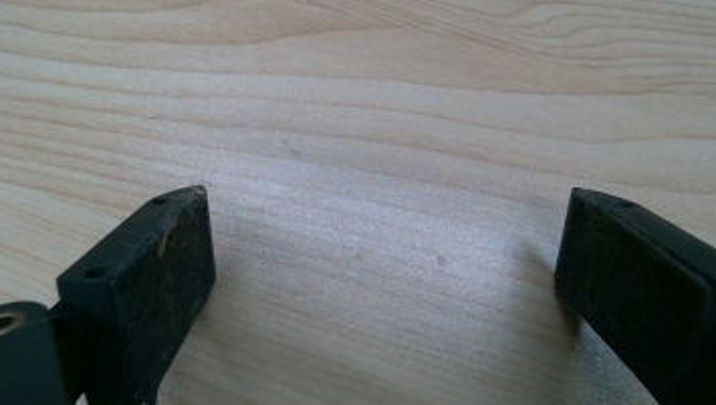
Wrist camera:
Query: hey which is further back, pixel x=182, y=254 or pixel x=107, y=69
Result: pixel x=107, y=69
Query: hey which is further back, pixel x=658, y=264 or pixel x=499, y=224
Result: pixel x=499, y=224
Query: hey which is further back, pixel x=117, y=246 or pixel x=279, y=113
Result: pixel x=279, y=113
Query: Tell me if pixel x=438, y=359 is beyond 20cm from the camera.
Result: no
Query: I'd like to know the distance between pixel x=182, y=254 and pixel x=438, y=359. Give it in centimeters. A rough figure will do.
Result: roughly 6cm
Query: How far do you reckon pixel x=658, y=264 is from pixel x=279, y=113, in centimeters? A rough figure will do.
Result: roughly 9cm
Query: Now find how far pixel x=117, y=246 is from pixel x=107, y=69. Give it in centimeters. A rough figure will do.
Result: roughly 9cm
